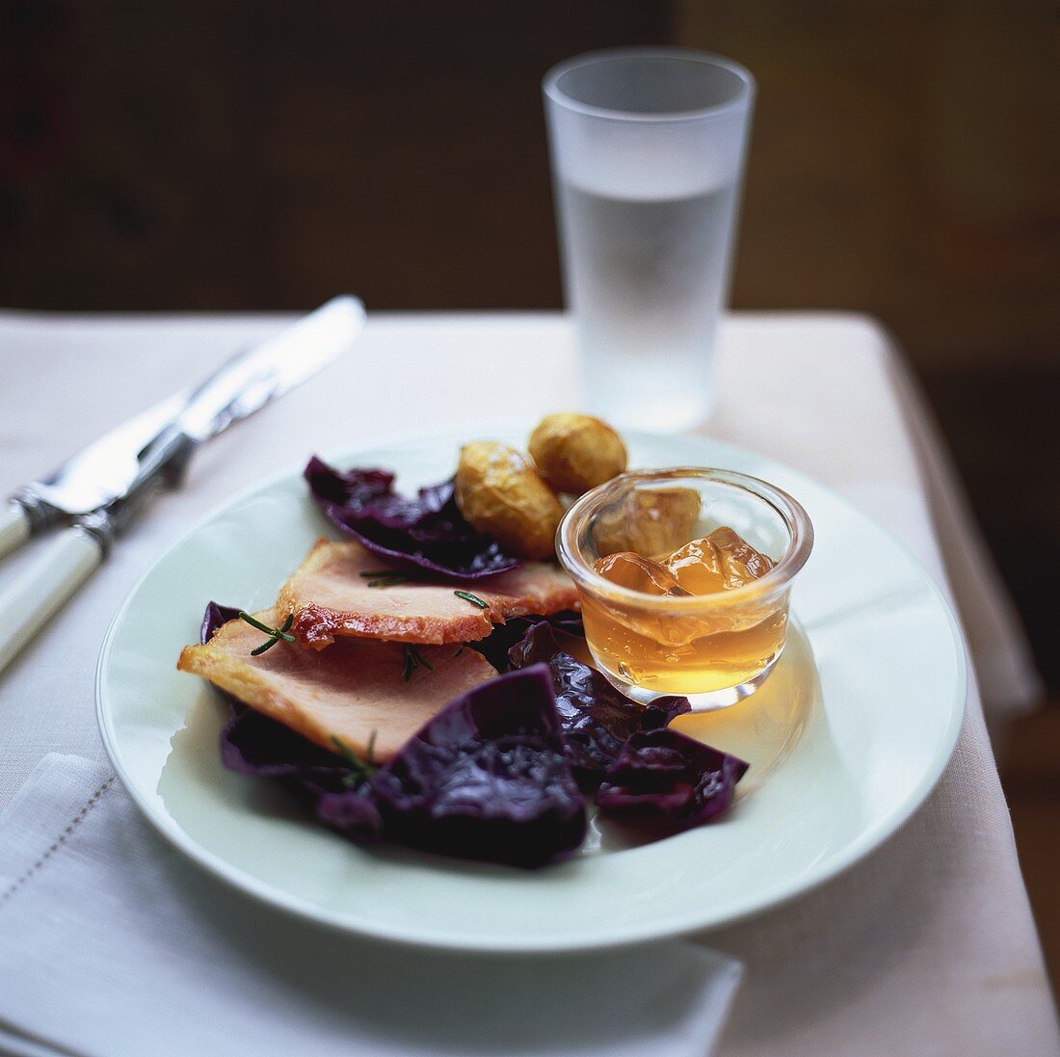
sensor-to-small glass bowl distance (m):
0.507
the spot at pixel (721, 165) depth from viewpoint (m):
0.642
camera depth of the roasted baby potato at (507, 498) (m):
0.571
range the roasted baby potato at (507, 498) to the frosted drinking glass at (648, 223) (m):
0.138
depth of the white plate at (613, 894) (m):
0.444
